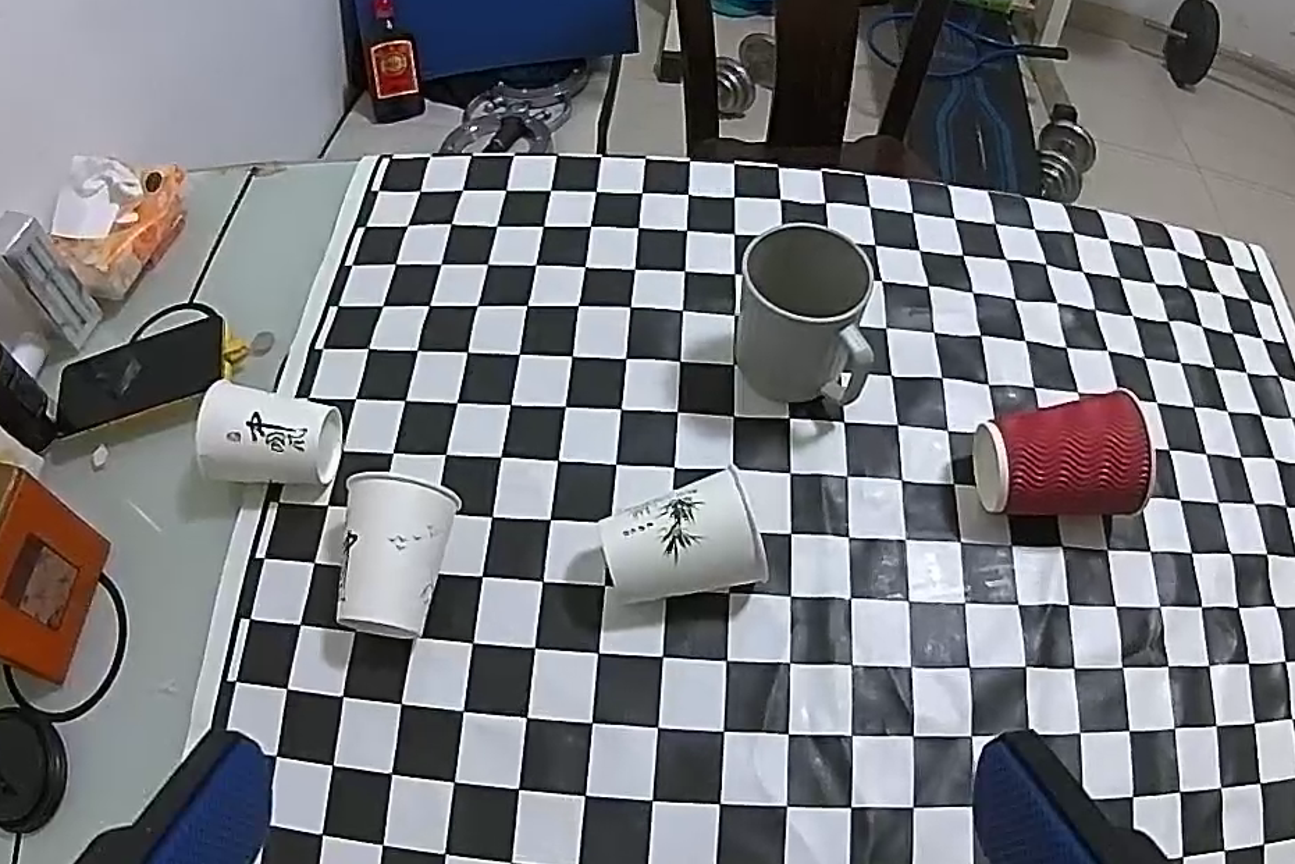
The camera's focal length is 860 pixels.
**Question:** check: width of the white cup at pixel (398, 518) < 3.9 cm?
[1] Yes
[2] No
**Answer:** 2

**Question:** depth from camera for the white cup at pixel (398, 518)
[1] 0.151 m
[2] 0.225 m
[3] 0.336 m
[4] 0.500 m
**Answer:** 4

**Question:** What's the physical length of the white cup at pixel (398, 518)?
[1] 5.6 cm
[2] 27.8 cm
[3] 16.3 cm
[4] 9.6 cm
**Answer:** 4

